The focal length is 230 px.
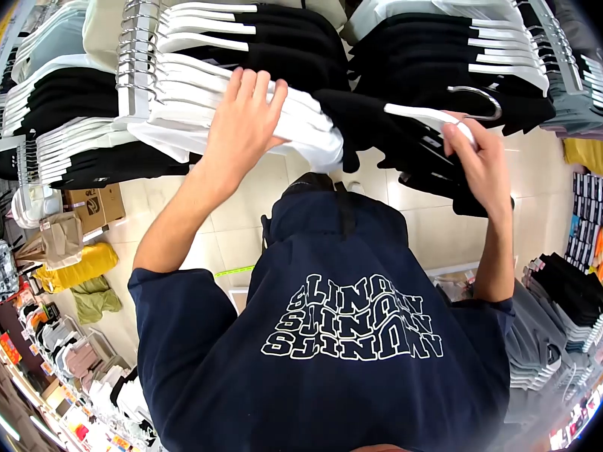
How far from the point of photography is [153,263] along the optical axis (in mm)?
267

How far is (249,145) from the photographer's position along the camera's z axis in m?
0.246

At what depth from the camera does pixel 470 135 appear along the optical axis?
19.3 cm

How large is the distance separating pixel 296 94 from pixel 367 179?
112.3 cm

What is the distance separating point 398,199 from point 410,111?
123.4 centimetres

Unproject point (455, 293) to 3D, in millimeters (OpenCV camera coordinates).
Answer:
(1191, 521, 1450)

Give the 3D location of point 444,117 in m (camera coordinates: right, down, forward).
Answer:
(0.156, -0.117, 0.196)

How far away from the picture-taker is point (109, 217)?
153.7cm

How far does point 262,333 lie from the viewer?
0.781 feet

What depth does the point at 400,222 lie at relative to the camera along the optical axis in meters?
0.536

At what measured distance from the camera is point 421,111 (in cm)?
21.9

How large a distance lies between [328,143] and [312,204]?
15.7cm

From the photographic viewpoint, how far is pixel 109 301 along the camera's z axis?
219.0 cm

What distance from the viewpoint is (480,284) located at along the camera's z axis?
0.301 m

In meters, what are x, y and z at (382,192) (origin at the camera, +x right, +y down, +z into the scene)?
(0.496, -0.202, 1.359)
